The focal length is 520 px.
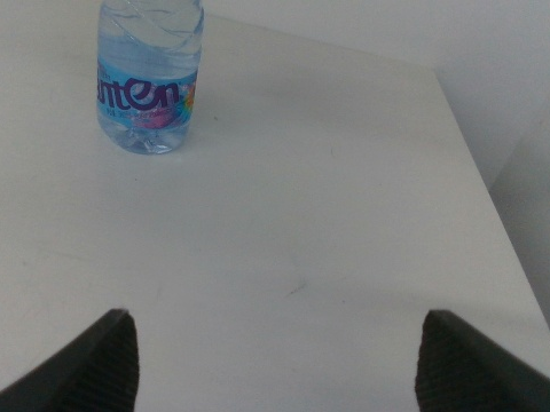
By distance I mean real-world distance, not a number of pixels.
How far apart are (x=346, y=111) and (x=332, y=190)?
126 millimetres

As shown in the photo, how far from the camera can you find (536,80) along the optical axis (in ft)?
2.032

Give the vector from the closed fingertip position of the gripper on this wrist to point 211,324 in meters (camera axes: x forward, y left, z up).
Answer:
(0.155, 0.036, -0.031)

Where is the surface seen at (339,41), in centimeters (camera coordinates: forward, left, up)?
(60.3, -7.4, 19.0)

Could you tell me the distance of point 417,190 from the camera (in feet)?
1.370

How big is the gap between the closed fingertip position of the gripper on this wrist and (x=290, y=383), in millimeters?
153

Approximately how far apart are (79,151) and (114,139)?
25 mm

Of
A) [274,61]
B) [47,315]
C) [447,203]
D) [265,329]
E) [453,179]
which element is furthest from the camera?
[274,61]

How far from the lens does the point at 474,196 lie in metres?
0.430

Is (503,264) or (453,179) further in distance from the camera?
(453,179)

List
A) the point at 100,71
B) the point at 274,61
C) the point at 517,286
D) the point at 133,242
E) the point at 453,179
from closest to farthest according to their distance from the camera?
the point at 133,242 → the point at 100,71 → the point at 517,286 → the point at 453,179 → the point at 274,61

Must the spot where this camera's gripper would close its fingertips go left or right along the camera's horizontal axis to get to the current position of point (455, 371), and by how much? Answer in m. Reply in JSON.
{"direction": "right", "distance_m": 0.032}

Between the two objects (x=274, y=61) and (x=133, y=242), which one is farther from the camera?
(x=274, y=61)

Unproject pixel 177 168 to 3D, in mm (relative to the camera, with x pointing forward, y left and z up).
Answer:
(362, 69, 26)

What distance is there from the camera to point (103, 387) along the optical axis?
0.307 feet

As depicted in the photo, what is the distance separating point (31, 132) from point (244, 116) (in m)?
0.167

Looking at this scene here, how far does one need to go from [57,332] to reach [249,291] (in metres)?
0.103

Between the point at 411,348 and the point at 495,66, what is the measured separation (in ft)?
1.427

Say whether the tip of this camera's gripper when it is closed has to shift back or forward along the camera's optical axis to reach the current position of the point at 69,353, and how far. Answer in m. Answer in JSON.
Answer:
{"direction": "back", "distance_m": 0.028}

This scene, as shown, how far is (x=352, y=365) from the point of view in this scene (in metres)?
0.278

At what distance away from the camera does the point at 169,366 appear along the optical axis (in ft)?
0.820

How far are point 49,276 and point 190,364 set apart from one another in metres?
0.089

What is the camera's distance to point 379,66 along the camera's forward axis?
583 millimetres

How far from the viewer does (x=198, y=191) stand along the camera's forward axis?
351 mm

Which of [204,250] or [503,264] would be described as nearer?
[204,250]

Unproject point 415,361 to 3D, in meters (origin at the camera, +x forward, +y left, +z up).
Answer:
(0.290, -0.077, -0.086)

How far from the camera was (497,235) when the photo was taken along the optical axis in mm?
398
